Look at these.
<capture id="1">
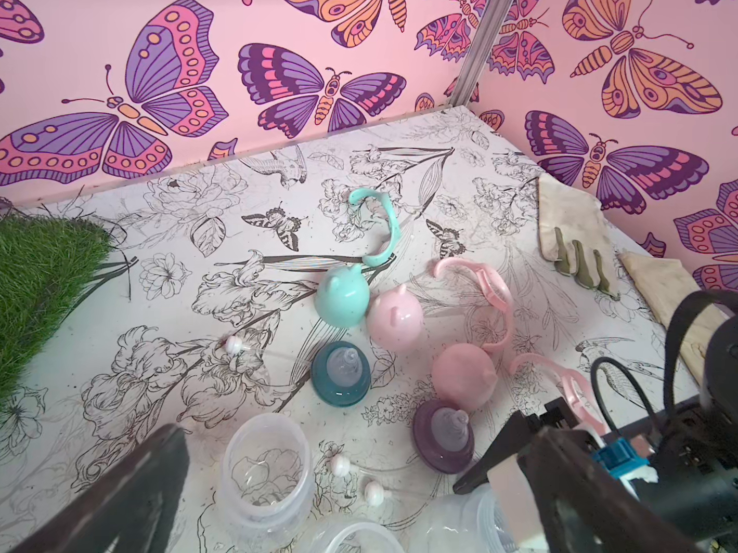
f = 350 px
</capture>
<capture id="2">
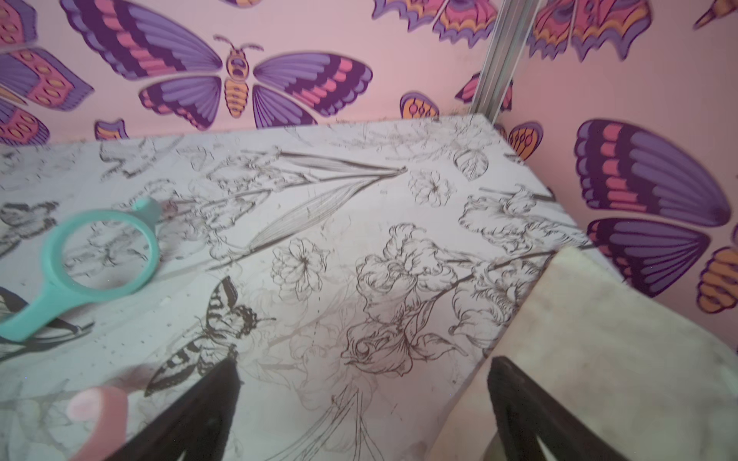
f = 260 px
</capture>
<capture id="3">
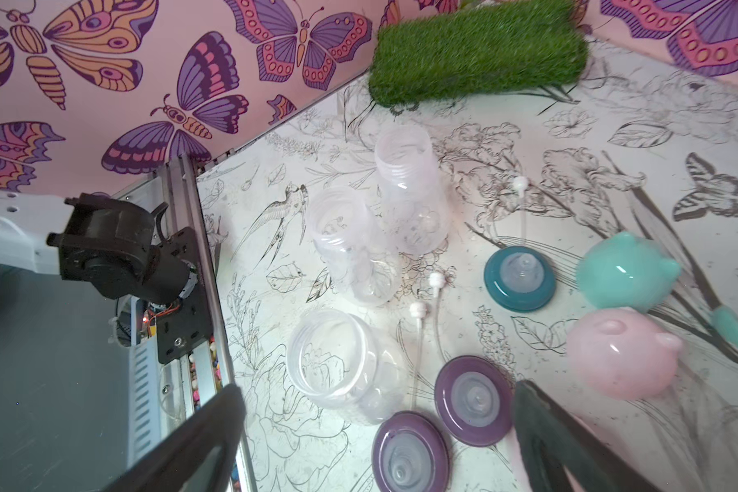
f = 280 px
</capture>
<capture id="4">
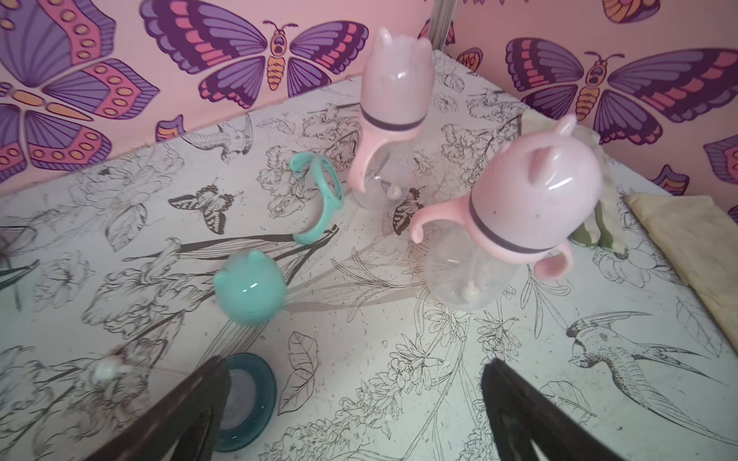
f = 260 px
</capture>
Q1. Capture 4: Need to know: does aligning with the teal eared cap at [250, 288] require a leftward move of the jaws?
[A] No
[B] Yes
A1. B

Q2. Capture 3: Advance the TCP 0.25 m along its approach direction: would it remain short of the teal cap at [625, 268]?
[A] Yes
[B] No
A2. B

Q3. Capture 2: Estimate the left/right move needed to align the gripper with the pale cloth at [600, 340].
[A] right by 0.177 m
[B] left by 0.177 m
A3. A

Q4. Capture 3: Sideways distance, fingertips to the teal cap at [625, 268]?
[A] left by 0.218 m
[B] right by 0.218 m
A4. B

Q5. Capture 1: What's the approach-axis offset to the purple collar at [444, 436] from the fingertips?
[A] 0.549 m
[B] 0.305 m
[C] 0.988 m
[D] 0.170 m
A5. D

